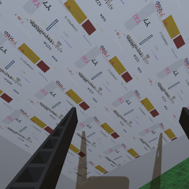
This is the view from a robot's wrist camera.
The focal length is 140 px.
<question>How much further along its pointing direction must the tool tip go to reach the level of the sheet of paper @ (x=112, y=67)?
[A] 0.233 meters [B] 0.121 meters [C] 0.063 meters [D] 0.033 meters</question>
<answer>D</answer>
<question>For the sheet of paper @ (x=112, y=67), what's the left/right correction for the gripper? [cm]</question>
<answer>Left: 1.3 centimeters</answer>
